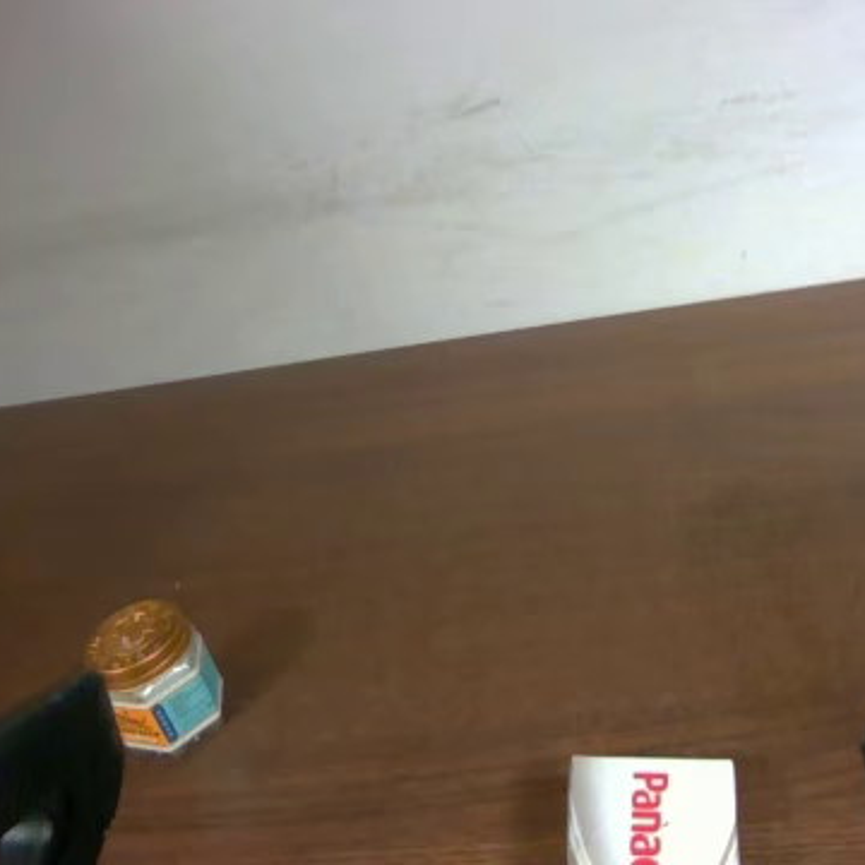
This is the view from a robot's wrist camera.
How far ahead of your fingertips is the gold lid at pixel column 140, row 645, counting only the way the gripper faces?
The remaining forward travel before the fingers are even with the gold lid at pixel column 140, row 645 is 156 mm.
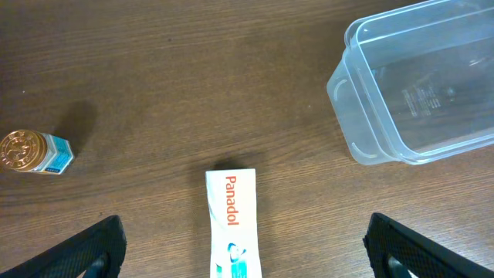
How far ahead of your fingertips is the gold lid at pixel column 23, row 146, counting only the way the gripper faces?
The remaining forward travel before the fingers are even with the gold lid at pixel column 23, row 146 is 133 mm.
